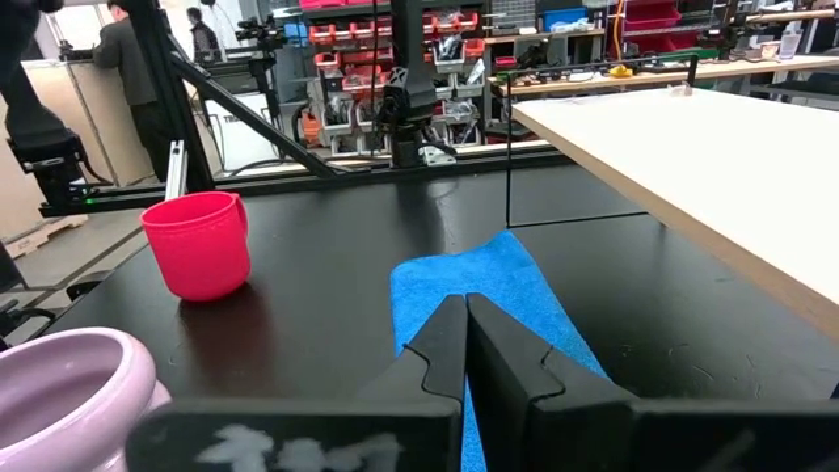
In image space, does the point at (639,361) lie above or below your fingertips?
below
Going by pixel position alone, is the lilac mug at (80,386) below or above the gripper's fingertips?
below
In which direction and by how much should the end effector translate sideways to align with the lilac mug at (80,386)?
18.4 centimetres left
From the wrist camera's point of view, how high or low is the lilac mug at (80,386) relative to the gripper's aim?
8.9 centimetres down
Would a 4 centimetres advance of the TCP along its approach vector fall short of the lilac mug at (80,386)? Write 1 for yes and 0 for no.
1
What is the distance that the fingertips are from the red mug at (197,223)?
35.0 centimetres
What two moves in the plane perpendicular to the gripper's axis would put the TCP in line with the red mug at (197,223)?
21.5 centimetres left and 6.7 centimetres down
